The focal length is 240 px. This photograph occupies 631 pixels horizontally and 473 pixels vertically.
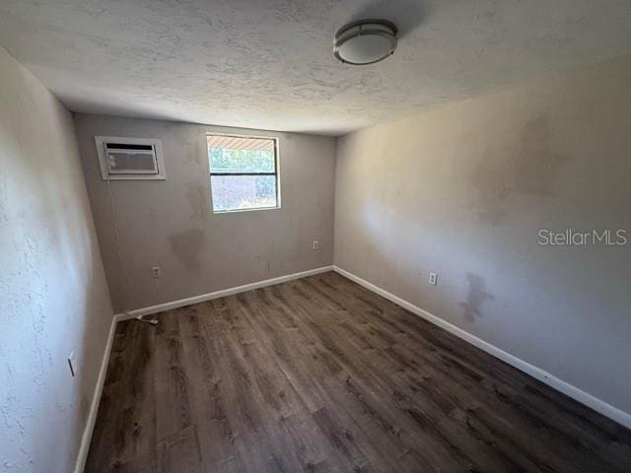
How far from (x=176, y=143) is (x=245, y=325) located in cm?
210

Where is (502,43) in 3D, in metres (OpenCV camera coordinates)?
(0.92, -0.95, 1.19)

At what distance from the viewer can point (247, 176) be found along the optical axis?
10.4 ft

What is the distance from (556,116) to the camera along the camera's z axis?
1588mm

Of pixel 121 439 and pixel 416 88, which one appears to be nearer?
pixel 121 439

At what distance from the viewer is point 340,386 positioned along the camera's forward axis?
1793 mm

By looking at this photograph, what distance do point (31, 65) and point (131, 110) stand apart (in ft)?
2.88

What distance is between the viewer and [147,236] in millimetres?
2627

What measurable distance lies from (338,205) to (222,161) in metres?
1.76

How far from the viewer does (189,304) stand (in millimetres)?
2957

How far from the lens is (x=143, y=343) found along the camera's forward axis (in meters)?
2.26

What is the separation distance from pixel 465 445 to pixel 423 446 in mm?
246

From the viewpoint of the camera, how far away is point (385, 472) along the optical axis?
126cm

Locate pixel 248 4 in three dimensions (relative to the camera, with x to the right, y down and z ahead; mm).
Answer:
(-248, -864, 902)

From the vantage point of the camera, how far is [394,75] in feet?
5.04

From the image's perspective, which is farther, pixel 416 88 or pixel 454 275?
pixel 454 275

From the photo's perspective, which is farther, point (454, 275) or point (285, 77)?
point (454, 275)

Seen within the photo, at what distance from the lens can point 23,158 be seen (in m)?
1.19

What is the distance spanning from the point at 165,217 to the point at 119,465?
210cm

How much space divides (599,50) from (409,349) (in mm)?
2282

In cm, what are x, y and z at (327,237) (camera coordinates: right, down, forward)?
(20, 2, 393)

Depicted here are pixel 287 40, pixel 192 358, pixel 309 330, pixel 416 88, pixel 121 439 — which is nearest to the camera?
pixel 287 40

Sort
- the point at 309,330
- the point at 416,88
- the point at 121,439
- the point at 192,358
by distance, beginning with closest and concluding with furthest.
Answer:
1. the point at 121,439
2. the point at 416,88
3. the point at 192,358
4. the point at 309,330
